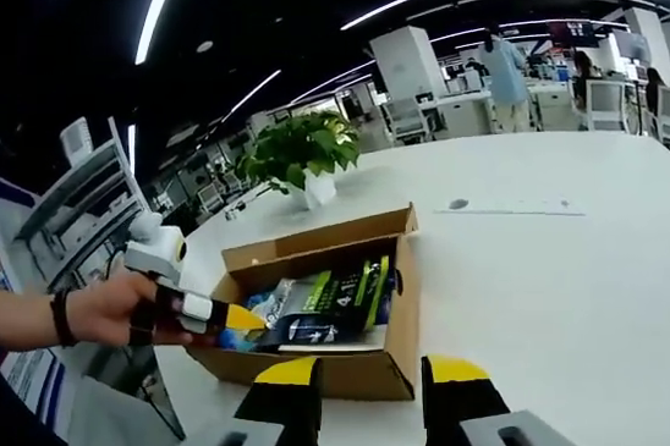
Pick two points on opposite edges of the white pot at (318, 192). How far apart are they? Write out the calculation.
Real span ≈ 13.3 cm
Edges: (298, 202), (330, 174)
Span in the image = sqrt((330 - 298)^2 + (202 - 174)^2) = 43 px
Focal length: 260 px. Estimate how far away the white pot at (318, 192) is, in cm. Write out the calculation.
Depth = focal length * real span / span in the image = 260 * 13.3 / 43 = 80.4 cm
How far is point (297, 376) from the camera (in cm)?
8.7
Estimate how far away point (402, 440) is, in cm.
17.6
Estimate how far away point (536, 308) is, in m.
0.24
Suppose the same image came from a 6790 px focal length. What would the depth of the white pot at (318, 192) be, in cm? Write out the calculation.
Depth = focal length * real span / span in the image = 6790 * 13.3 / 43 = 2100.2 cm
